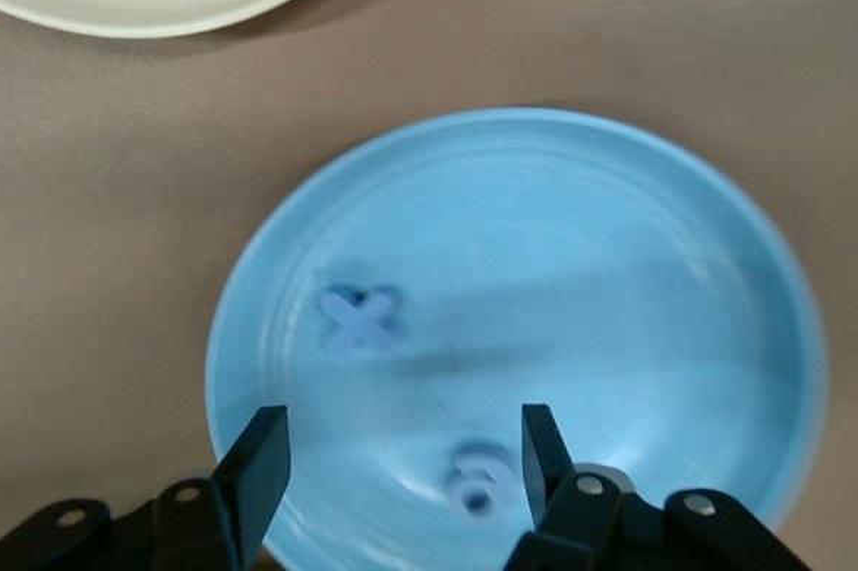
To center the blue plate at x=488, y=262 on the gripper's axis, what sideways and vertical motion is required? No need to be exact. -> 3 cm to the right, 4 cm up
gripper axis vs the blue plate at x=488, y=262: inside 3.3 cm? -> no
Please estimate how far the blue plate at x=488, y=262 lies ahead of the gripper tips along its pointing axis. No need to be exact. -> 4 cm
